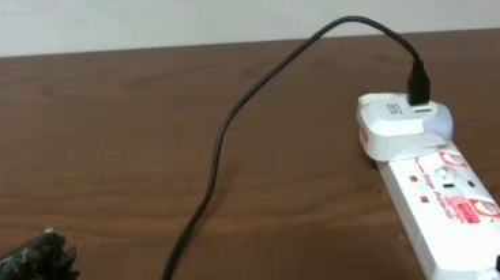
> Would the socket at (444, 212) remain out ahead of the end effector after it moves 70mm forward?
Yep
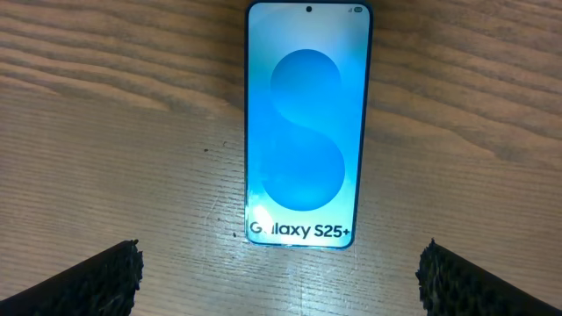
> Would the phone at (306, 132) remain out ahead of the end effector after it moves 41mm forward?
Yep
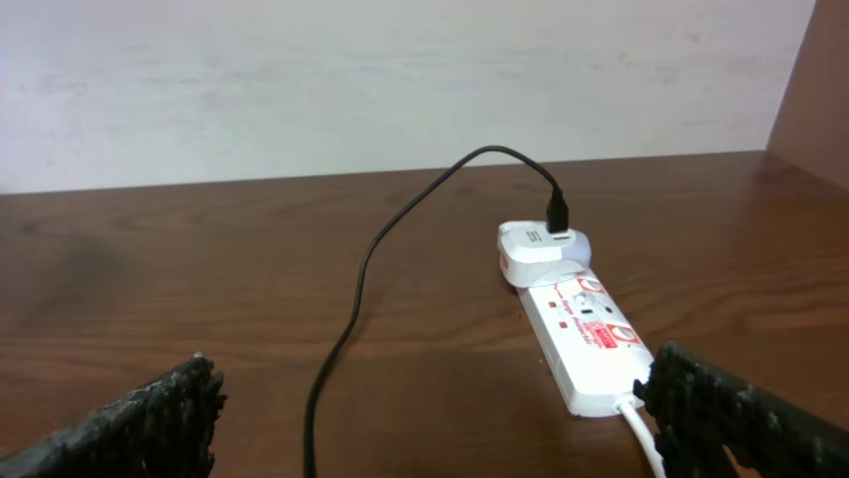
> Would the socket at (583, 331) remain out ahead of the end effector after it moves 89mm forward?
Yep
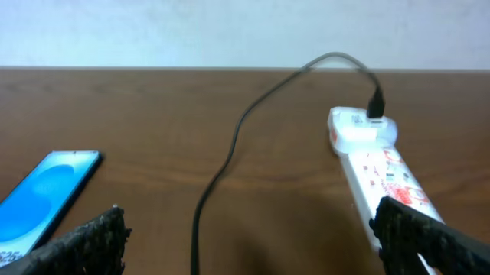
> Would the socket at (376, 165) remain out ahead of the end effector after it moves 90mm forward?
Yep
